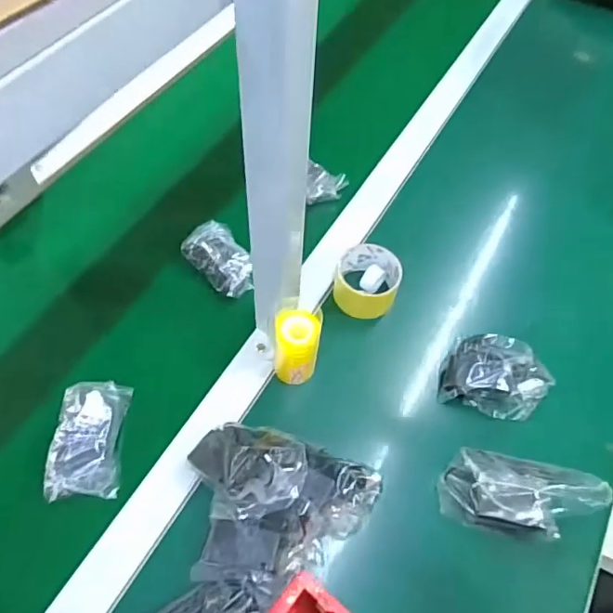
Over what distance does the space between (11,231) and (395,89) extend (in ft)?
2.287

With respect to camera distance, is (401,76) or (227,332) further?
(401,76)

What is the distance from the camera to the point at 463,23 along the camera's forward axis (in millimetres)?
1071

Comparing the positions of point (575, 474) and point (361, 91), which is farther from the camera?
point (361, 91)

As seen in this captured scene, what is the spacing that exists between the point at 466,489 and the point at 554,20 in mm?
1140

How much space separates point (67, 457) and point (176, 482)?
118 millimetres

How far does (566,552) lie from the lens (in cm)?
53.8

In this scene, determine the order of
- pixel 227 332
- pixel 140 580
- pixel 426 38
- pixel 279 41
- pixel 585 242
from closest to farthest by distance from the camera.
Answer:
pixel 279 41 < pixel 140 580 < pixel 227 332 < pixel 585 242 < pixel 426 38

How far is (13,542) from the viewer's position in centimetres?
57.9

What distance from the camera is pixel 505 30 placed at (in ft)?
3.483

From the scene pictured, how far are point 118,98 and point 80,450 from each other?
594mm

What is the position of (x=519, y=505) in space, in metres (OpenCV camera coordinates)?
(0.204, 0.190, 0.506)

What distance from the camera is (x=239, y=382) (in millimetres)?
631

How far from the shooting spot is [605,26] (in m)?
1.151

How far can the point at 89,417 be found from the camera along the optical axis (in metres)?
0.579

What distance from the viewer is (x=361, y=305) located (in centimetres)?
67.7

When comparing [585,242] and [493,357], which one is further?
[585,242]

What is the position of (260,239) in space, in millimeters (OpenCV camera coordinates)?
(-43, -63, 496)

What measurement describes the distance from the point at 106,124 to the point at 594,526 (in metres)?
0.882

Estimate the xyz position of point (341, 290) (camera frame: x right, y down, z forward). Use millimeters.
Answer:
(45, -21, 681)

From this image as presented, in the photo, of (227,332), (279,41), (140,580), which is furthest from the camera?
(227,332)

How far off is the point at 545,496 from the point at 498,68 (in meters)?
0.943

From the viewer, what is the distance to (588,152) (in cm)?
99.6
